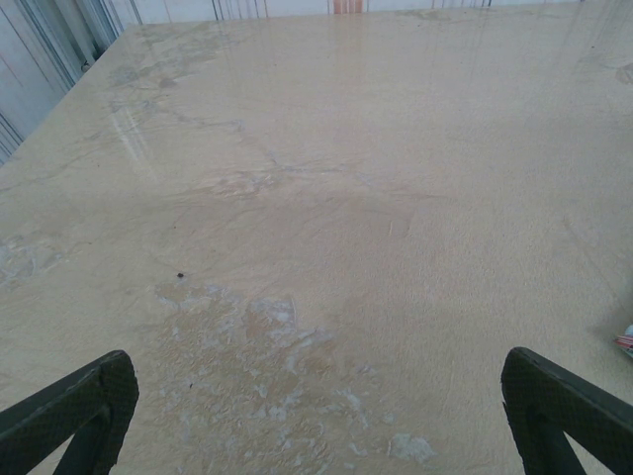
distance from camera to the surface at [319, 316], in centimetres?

roughly 17.9 centimetres

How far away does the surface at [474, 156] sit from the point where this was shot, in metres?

roughly 0.240 metres

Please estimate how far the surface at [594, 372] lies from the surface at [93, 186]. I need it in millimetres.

roughly 290 millimetres

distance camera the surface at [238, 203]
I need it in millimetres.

roughly 231 millimetres

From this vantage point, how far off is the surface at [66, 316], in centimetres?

roughly 19.0 centimetres

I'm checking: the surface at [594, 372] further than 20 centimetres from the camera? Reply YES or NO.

NO

